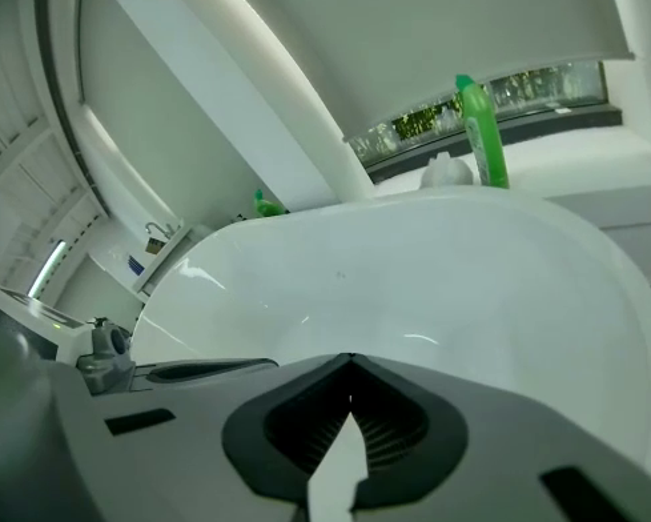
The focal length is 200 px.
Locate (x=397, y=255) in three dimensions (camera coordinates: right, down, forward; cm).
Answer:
(14.5, -1.2, 38.9)

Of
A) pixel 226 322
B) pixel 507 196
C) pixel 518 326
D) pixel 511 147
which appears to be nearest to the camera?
pixel 507 196

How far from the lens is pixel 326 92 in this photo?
1.405 ft

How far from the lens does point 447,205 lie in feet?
0.84

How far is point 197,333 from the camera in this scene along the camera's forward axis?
774 mm

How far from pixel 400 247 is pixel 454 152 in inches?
14.04

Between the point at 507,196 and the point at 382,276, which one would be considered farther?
the point at 382,276

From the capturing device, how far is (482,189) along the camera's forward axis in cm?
21.5

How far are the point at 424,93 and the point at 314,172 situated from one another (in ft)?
1.01

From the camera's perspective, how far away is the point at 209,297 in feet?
2.72

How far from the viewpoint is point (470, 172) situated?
336mm

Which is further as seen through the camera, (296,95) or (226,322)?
(226,322)

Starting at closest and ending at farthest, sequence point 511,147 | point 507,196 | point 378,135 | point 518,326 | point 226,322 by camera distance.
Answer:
1. point 507,196
2. point 518,326
3. point 511,147
4. point 378,135
5. point 226,322

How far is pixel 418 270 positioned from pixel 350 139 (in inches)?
15.78

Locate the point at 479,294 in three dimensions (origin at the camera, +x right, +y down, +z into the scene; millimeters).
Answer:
(282, 64, 305)

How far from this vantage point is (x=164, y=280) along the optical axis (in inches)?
30.79

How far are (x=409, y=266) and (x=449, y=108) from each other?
1.787 ft

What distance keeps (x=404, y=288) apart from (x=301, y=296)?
449mm

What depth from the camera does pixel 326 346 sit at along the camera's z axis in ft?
2.25

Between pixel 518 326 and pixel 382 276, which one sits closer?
pixel 518 326

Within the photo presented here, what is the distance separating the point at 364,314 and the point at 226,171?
0.83 m

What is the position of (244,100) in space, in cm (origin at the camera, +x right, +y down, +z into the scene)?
(-19.1, -35.7, 37.0)

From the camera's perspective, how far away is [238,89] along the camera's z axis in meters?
0.35
